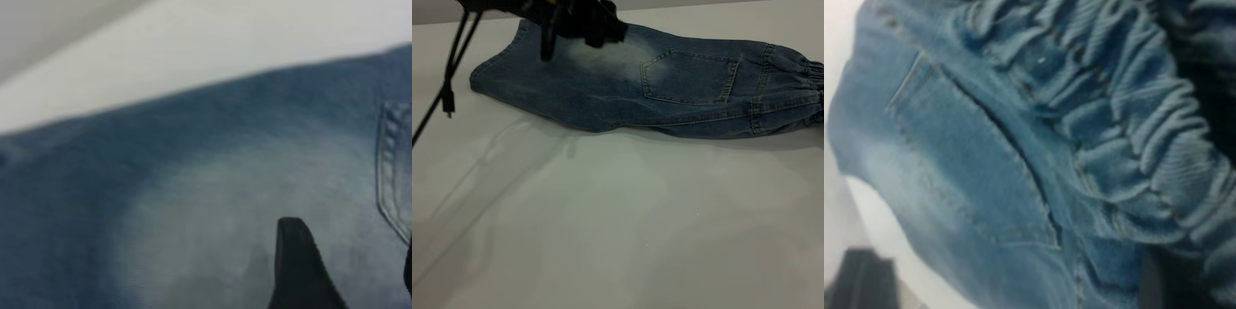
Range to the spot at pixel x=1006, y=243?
0.27 m
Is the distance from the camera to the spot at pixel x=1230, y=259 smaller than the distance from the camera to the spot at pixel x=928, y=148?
yes
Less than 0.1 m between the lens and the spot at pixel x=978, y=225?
no
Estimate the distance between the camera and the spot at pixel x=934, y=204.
0.33 m
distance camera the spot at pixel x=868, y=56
0.25 m
